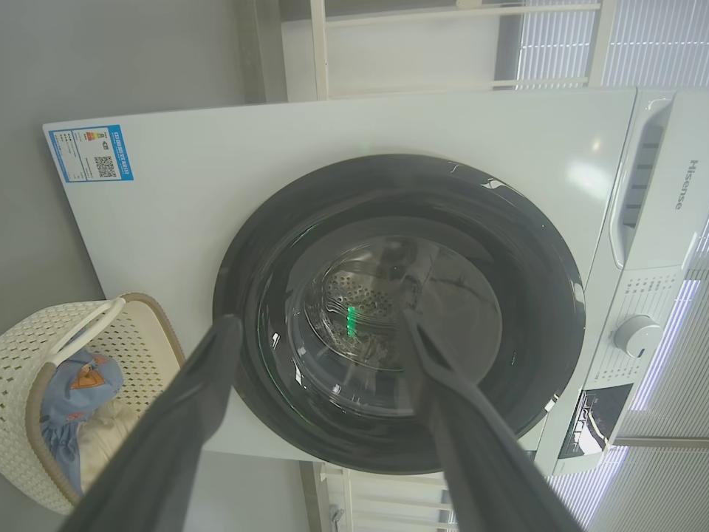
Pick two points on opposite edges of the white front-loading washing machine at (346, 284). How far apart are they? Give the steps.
True size ~ 77.9 cm
Edge pixels: (103, 289), (683, 279)
Apparent size = sqrt((683 - 103)**2 + (289 - 279)**2) = 580 px
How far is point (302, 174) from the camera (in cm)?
42.2
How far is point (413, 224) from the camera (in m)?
0.41
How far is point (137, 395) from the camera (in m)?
0.57
